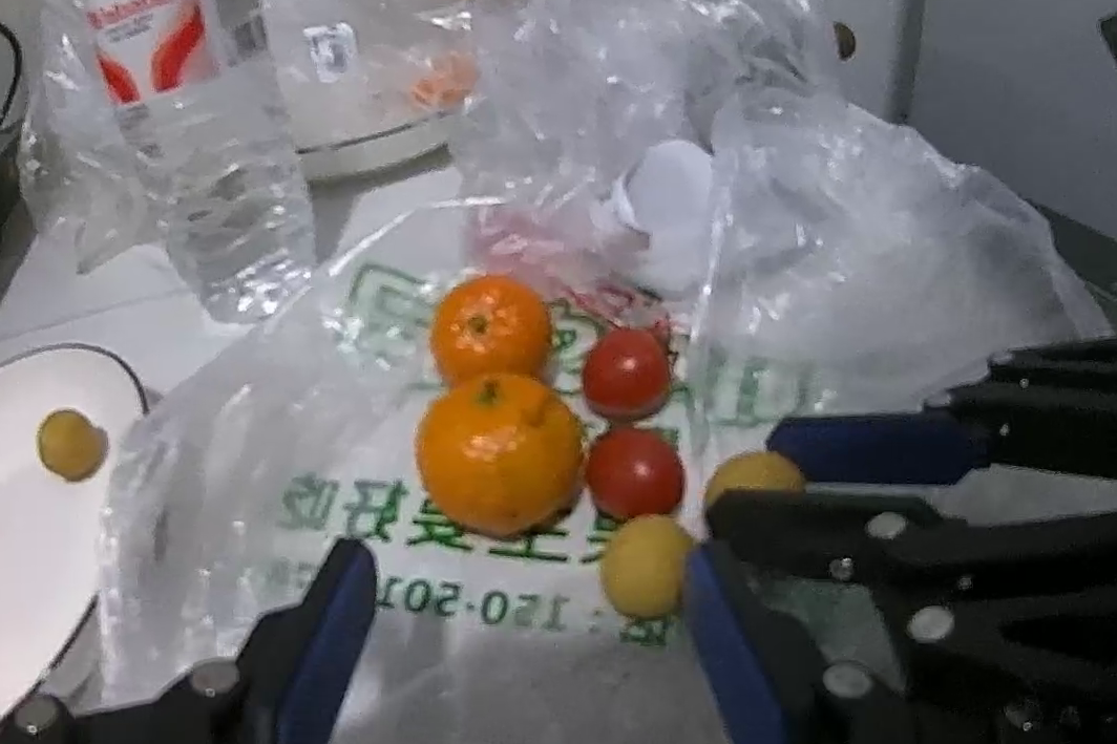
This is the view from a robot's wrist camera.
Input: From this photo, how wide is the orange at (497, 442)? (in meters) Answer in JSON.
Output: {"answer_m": 0.043}
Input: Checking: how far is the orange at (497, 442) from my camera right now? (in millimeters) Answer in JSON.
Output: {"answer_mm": 159}
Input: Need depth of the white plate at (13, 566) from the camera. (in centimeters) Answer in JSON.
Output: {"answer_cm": 17.2}
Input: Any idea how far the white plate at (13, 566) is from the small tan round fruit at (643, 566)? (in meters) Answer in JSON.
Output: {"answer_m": 0.215}
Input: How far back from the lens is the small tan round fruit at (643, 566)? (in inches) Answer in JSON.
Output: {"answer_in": 5.8}
